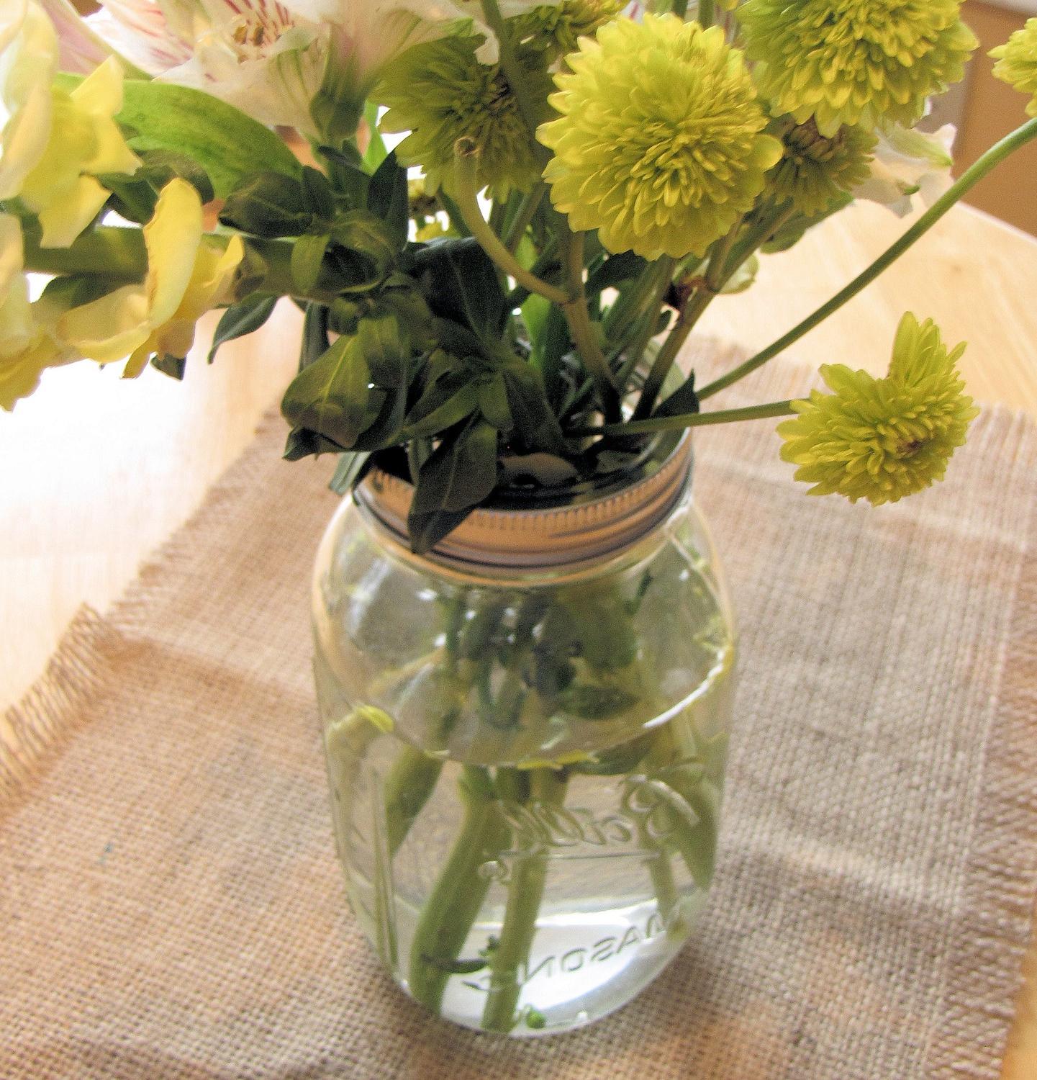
Width-wise, the glass mason jar at [529, 739] comes in at 106 millimeters.
The real width of the small green mum flower at [657, 138] is roughly 40 millimeters.
Physically, the mason jar lid at [547, 515] is about 73 millimeters in length.
